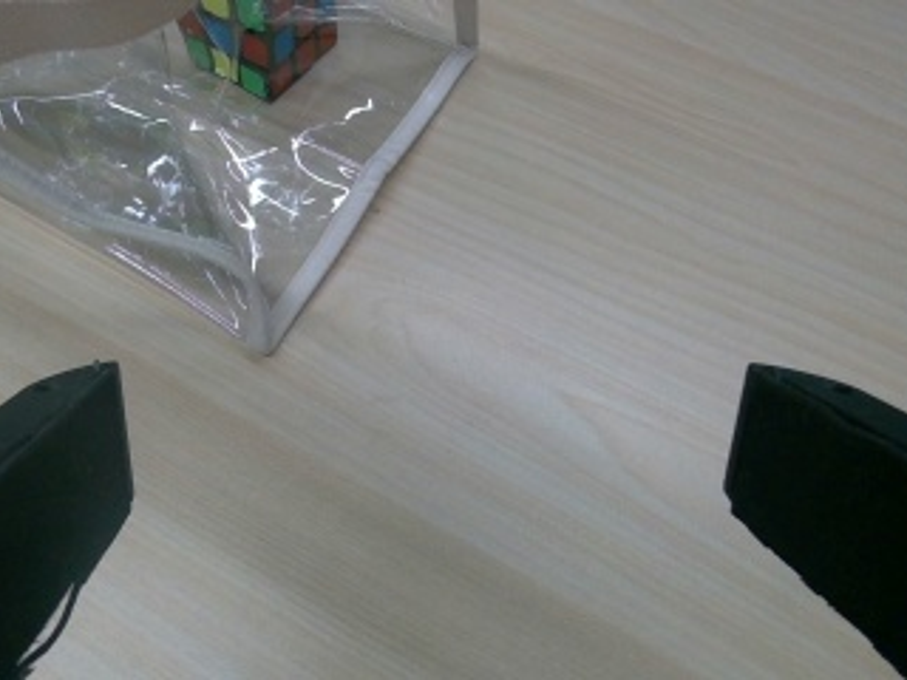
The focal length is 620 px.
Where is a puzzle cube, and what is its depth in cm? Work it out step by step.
Location: (256, 41)
Edges: (188, 51), (327, 51)
Span in the image = 327 - 188 = 139 px
Real span ≈ 6.9 cm
Depth = focal length × real span / span in the image = 620 × 6.9 / 139 = 30.8 cm
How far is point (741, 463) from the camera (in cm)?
8.3
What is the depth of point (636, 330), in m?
0.257
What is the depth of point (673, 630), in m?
0.211
